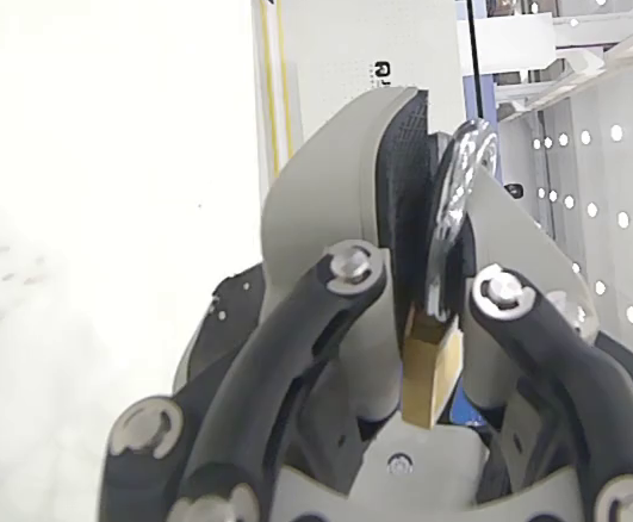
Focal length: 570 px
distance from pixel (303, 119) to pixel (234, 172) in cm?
263.4 centimetres

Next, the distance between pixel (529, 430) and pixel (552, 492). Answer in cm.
1.9 centimetres

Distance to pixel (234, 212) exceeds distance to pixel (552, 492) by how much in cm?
56.0 centimetres

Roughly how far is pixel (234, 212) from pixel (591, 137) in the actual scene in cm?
650.8 centimetres

